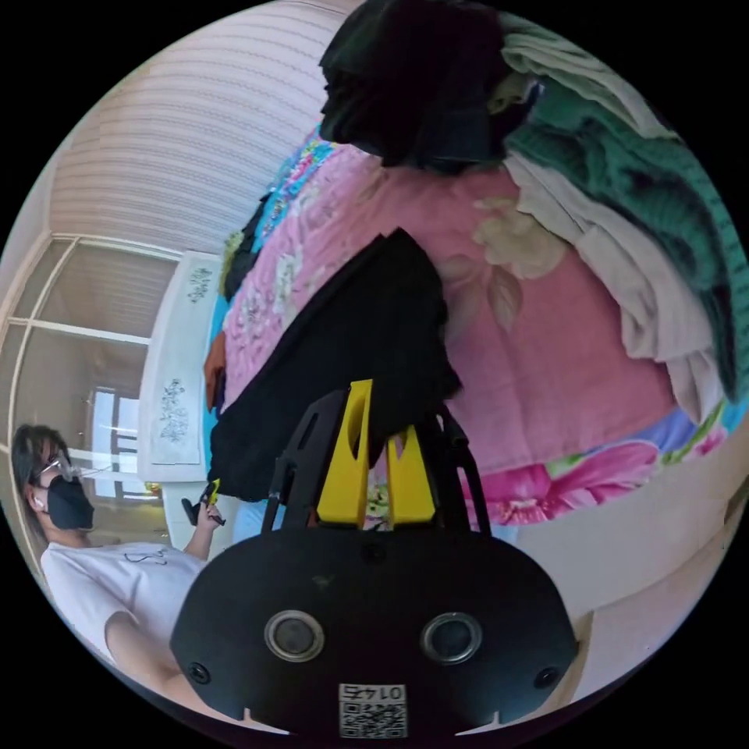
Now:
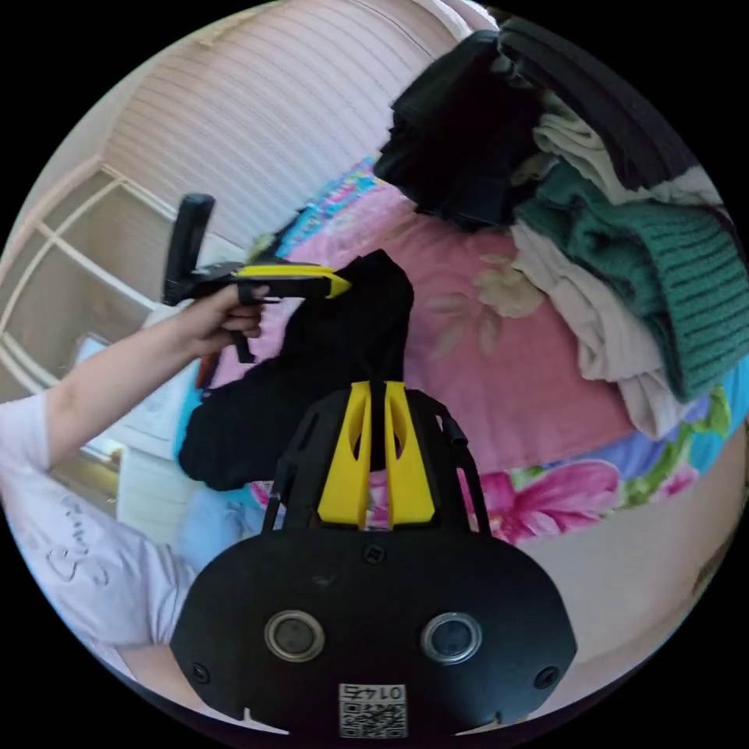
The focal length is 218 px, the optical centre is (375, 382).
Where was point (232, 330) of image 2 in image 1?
moved
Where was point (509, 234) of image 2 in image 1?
[504, 170]
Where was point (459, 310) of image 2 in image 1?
[465, 276]
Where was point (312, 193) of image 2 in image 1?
[270, 179]
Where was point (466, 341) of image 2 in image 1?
[481, 316]
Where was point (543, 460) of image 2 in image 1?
[582, 448]
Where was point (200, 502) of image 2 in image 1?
[248, 515]
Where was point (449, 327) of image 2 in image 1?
[456, 301]
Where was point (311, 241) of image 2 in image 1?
[281, 228]
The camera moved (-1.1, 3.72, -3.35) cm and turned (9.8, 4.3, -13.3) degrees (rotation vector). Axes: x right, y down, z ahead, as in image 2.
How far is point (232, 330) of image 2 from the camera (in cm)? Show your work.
Same point in image 1: it moved, so can't triangulate
Depth ≈ 20.5 cm
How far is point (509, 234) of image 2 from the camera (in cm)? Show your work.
Same point in image 1: (504, 170)
Lens distortion: too large to triangulate
Depth ≈ 22.3 cm
